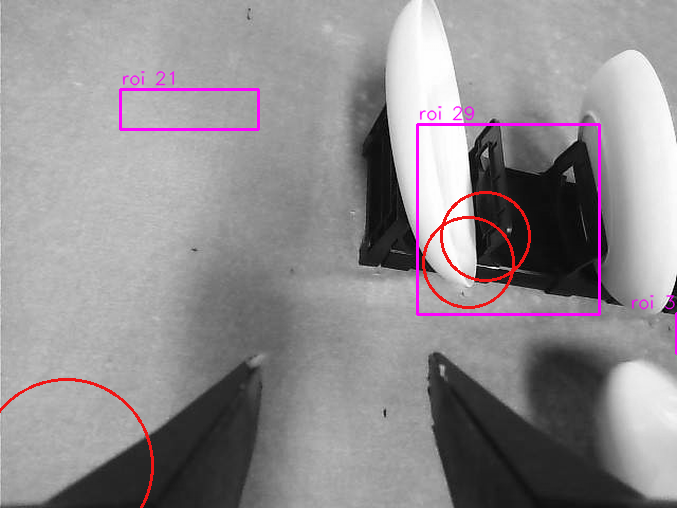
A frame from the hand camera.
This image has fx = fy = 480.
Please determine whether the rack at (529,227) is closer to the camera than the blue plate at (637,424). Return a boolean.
false
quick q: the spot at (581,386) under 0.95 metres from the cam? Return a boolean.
true
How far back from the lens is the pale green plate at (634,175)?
about 0.296 metres
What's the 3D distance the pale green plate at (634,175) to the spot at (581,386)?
about 0.187 metres
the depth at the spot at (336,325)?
about 0.358 metres
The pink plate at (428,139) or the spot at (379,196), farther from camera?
the spot at (379,196)
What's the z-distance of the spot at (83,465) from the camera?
about 0.279 metres
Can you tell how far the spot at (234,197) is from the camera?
about 0.376 metres
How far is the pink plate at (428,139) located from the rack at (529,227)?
about 0.221 metres
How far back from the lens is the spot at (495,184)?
about 0.371 metres
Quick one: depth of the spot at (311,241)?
about 0.380 metres
